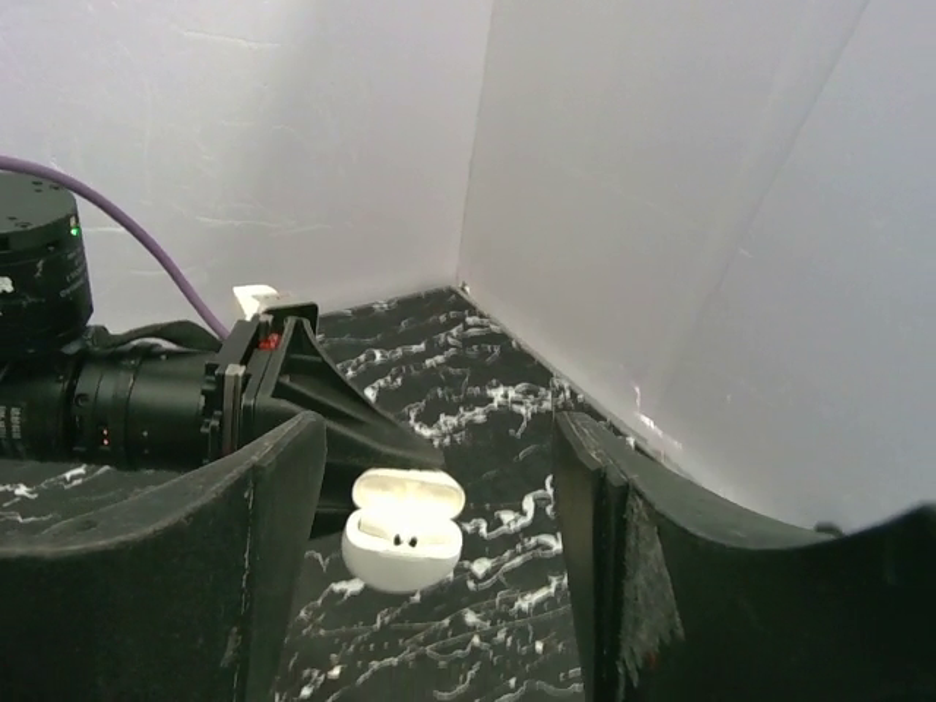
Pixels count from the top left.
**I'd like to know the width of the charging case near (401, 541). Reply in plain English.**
Just about 4.8 cm.

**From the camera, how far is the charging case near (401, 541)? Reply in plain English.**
Its depth is about 23.0 cm.

